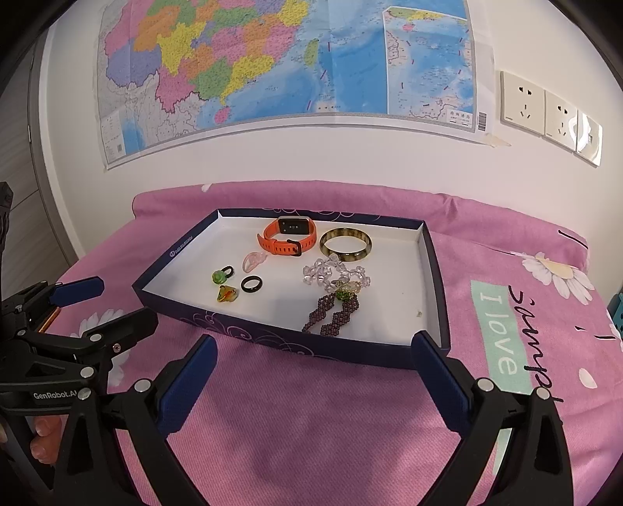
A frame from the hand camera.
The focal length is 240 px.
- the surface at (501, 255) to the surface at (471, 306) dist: 13.2 cm.
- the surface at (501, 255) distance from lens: 25.6 cm.
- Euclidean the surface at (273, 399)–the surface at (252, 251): 18.8 cm.
